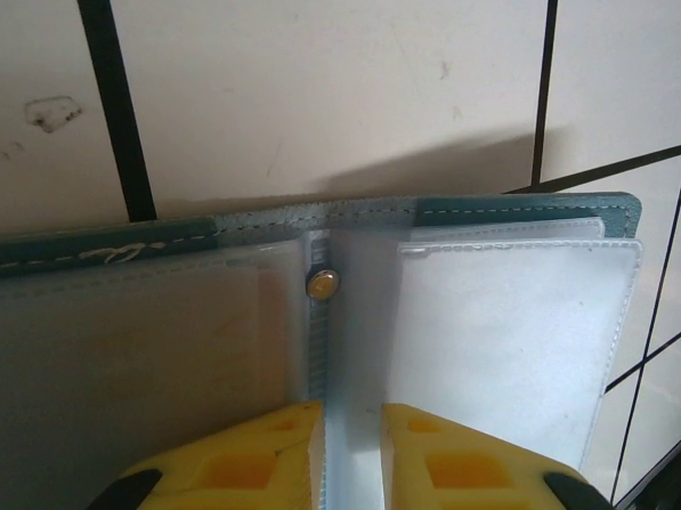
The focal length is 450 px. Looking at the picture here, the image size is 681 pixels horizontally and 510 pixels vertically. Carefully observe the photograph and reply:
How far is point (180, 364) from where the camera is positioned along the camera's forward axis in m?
0.07

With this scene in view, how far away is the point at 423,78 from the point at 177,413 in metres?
0.08

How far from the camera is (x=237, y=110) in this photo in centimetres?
7.4

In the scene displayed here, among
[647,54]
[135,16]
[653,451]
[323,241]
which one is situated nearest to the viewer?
[135,16]

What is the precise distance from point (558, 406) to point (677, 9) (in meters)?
0.13

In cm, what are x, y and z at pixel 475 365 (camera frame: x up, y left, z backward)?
(-2.4, -2.9, -9.6)

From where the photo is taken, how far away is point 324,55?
0.260ft

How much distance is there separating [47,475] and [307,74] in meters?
0.07

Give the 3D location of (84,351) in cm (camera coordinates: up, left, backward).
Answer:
(-1.4, 3.6, -6.4)

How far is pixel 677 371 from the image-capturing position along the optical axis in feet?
0.80

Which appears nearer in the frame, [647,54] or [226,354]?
[226,354]

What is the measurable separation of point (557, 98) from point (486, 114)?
2.8 cm

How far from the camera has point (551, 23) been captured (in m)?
0.11

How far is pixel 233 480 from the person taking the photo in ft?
0.23

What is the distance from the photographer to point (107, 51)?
62 mm

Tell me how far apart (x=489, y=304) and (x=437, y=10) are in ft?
0.20

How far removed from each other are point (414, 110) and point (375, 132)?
11 mm

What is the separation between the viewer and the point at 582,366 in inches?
4.36

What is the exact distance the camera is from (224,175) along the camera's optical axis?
0.07 meters

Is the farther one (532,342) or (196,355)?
(532,342)

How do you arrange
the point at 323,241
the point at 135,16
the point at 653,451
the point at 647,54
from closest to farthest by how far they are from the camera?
the point at 135,16 < the point at 323,241 < the point at 647,54 < the point at 653,451

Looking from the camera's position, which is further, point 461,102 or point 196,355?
point 461,102

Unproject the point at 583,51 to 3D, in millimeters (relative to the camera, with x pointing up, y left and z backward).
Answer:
(54, -65, -119)
